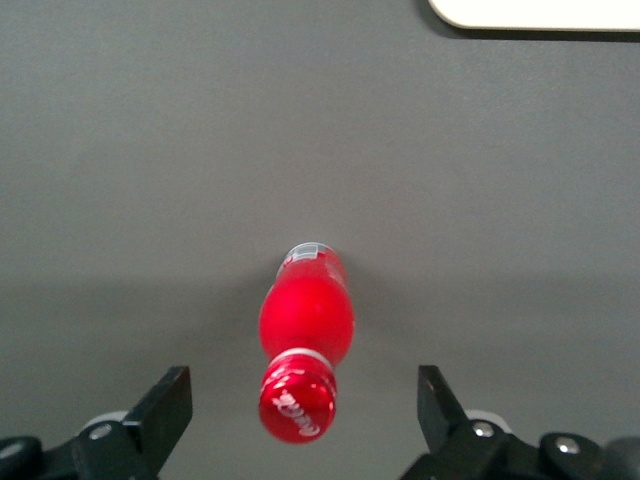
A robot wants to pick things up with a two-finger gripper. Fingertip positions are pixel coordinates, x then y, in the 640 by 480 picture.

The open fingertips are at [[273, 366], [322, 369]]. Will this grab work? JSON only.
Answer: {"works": false, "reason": "too_narrow"}

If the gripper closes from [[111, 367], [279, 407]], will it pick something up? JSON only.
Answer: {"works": false, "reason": "finger_hits_object"}

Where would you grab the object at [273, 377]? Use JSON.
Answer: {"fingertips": [[238, 365], [357, 370]]}

